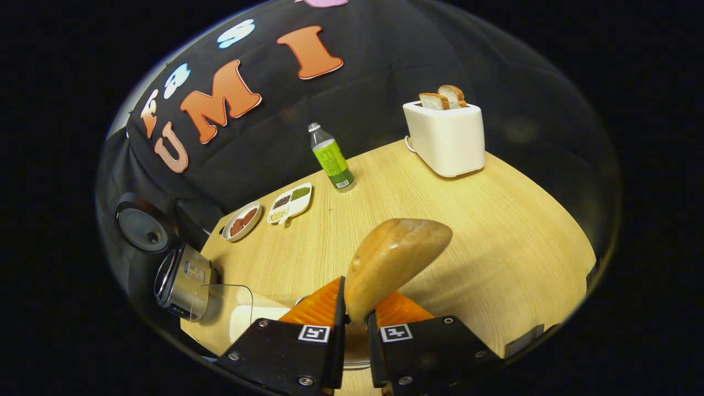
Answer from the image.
The camera's distance to the point at 466,230 comes out to 22.6 centimeters.
The camera's distance to the point at 246,227 comes out to 49.7 centimeters.
The camera's distance to the point at 353,114 comes out to 55.1 centimeters.
The camera's distance to the point at 366,108 comes out to 53.8 centimeters.
The camera's distance to the point at 463,202 comes out to 26.8 centimeters.
The camera's distance to the point at 216,176 comes out to 63.8 centimeters.
